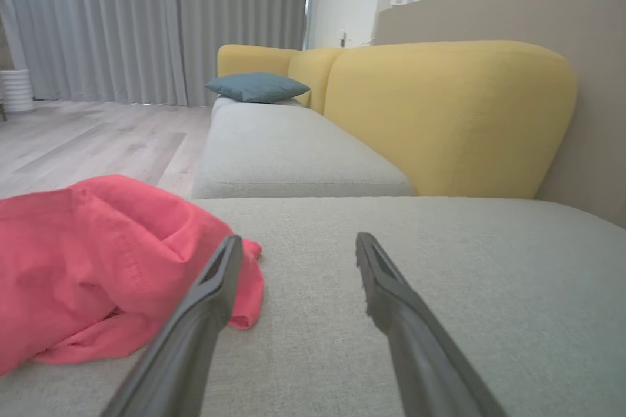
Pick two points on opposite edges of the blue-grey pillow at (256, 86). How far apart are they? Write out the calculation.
Actual size ≈ 65.8 cm
Edges: (205, 85), (309, 89)
Apparent size = √((309 - 205)² + (89 - 85)²) = 104 px
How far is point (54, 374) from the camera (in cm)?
19.7
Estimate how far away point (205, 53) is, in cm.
328.1
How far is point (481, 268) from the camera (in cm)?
34.0
